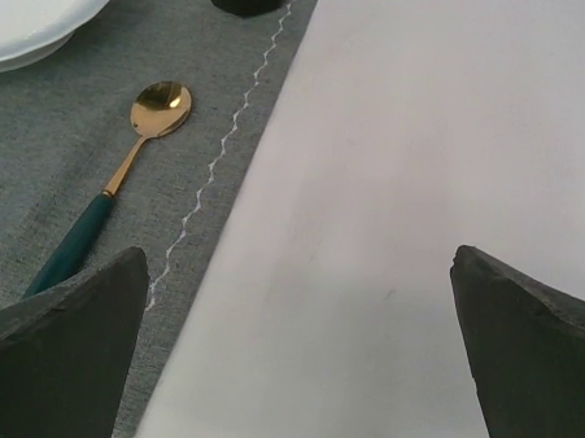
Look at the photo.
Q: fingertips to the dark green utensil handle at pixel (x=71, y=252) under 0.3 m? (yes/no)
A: yes
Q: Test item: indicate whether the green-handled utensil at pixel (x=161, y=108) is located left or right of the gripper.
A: It's left for the green-handled utensil at pixel (x=161, y=108).
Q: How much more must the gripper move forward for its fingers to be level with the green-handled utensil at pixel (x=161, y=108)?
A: The green-handled utensil at pixel (x=161, y=108): 0.178 m.
